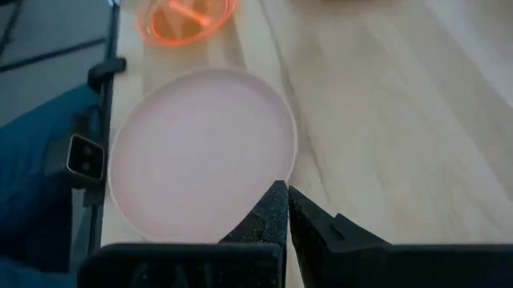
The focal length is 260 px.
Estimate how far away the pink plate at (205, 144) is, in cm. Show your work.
True size ≈ 19.0 cm
Edge pixels: (127, 219), (271, 89)
Size in pixels = sqrt((271 - 127)^2 + (219 - 89)^2) = 194 px
Depth = focal length * true size / size in pixels = 260 * 19.0 / 194 = 25.5 cm
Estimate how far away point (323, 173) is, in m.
0.25
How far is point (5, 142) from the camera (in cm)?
40.2
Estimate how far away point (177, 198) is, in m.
0.26
